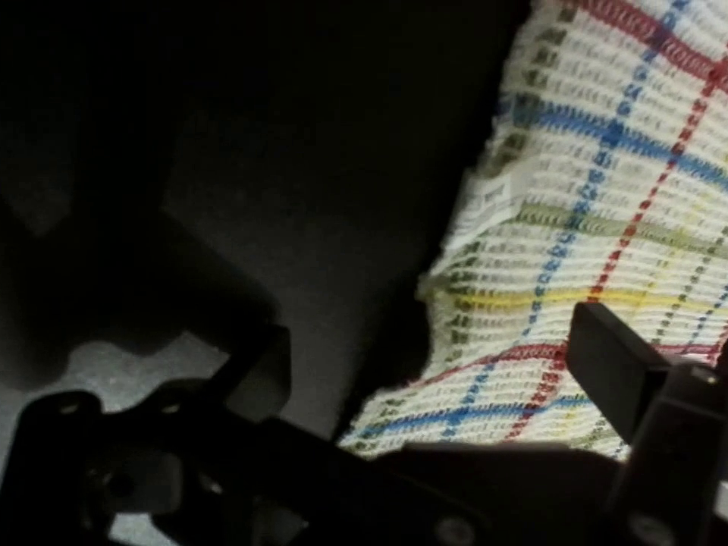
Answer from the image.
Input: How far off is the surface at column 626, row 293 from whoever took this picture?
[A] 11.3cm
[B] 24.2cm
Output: [B]
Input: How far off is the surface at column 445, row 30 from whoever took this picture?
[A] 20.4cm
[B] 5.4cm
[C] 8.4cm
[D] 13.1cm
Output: [D]
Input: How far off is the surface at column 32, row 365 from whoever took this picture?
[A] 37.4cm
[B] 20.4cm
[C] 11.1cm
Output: [C]
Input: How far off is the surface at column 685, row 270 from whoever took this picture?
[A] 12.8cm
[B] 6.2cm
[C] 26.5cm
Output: [C]
